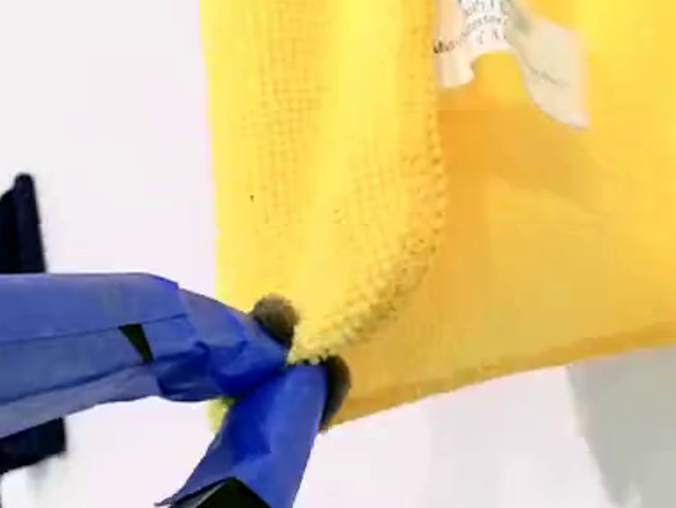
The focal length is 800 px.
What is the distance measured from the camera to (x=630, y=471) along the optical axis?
22.0 cm

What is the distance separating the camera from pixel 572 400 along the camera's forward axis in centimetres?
23.2

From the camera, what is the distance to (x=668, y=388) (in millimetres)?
207

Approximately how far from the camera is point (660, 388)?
20.8cm
